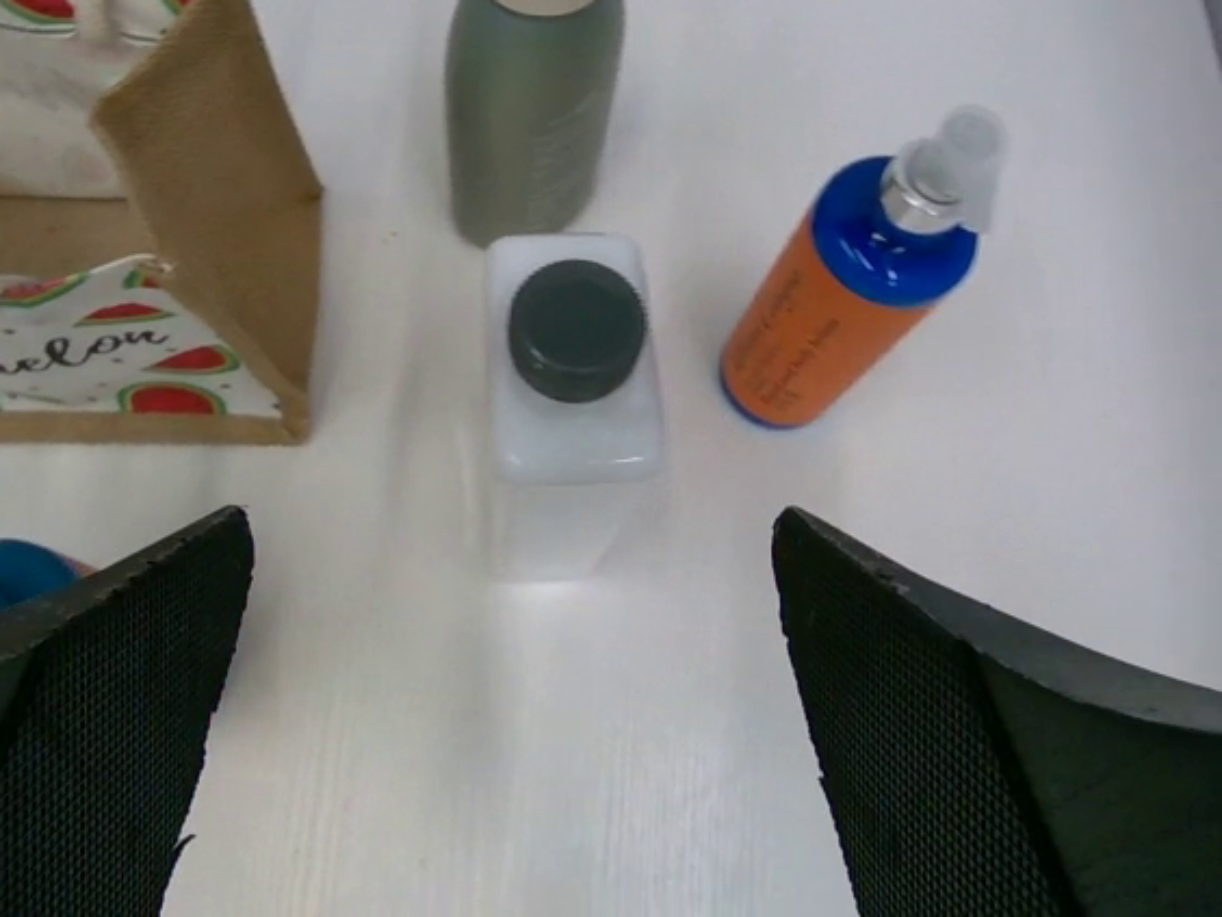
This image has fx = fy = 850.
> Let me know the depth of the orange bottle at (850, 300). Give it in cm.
The depth is 28.8 cm.
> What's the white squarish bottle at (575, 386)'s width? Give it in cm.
4.5 cm wide.
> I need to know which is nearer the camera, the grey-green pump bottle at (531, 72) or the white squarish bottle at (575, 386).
Looks like the white squarish bottle.
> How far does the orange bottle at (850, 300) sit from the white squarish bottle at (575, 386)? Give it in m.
Around 0.126 m.
